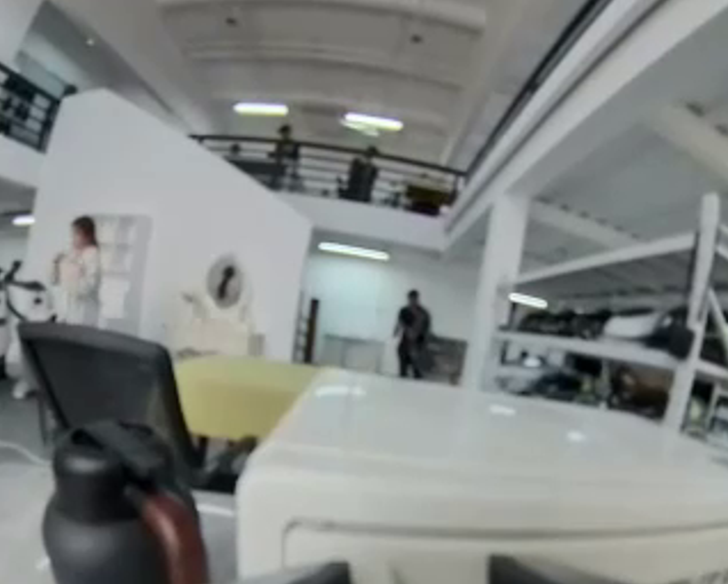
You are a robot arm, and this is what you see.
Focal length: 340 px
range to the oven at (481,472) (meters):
0.12
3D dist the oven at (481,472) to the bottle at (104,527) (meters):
0.25
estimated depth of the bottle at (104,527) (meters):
0.17
